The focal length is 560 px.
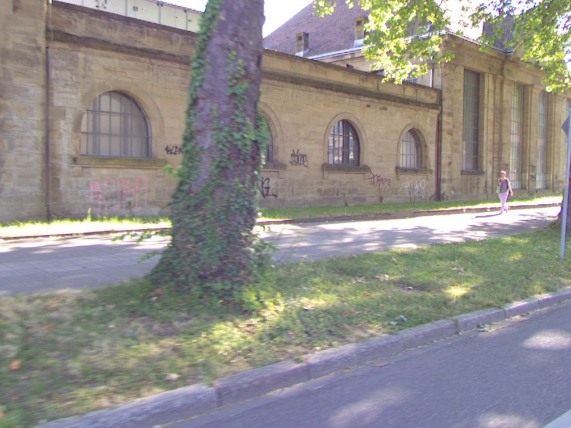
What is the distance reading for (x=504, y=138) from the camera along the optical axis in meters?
32.7

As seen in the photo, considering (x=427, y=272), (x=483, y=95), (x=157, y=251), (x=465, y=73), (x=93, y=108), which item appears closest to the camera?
(x=157, y=251)

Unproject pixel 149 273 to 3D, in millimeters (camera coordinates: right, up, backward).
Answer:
(-1494, -628, -6112)

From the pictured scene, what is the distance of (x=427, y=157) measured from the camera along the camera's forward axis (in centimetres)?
2754

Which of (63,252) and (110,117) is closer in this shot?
(63,252)

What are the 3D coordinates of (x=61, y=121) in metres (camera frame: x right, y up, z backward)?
(-5.78, 2.30, -14.14)

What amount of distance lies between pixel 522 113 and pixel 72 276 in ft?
111

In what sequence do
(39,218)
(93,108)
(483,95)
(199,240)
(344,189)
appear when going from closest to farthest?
1. (199,240)
2. (39,218)
3. (93,108)
4. (344,189)
5. (483,95)

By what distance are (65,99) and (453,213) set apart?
14152 mm

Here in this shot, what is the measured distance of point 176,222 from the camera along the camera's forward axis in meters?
5.87

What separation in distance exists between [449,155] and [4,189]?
2149 centimetres

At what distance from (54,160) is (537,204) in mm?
22643

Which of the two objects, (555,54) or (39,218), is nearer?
(39,218)

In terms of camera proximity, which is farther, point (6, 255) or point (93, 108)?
point (93, 108)

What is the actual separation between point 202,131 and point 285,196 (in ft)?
47.8

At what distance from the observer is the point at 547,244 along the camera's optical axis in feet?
40.9

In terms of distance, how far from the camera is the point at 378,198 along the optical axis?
80.3 feet

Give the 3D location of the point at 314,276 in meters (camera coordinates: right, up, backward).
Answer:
(0.39, -0.83, -7.96)

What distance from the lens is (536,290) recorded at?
28.0 feet

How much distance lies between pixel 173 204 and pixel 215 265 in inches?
34.8

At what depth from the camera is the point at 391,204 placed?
70.5ft

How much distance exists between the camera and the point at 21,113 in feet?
43.3

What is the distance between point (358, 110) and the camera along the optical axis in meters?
23.2
